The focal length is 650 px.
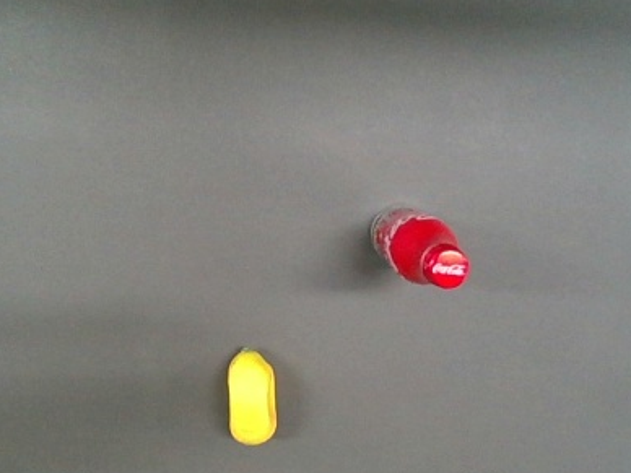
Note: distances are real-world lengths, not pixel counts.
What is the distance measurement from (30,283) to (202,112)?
0.728 ft

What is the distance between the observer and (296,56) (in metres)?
0.576

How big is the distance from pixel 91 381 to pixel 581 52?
21.26 inches

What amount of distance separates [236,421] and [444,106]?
0.339 meters

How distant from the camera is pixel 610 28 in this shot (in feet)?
1.925

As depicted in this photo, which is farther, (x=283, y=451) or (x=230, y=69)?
(x=283, y=451)

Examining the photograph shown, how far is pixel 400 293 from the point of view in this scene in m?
0.612

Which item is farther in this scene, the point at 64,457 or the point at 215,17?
the point at 64,457

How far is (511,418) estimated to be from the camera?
632 millimetres

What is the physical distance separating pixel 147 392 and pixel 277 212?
0.698 feet

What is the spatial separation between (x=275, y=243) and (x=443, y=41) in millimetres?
233

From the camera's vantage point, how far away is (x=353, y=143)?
0.588 m

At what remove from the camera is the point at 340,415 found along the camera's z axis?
2.037 ft

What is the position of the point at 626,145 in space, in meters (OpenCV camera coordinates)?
(0.286, -0.083, 0.601)

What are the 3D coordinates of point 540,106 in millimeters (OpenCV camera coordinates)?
(204, -118, 594)

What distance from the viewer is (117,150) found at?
57.6 cm

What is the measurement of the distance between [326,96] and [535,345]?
310 mm

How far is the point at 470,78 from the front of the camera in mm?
588

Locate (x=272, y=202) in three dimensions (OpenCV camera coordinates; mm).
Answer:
(-39, -31, 590)

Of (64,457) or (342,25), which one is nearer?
(342,25)

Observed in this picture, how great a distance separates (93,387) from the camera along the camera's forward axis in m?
0.605
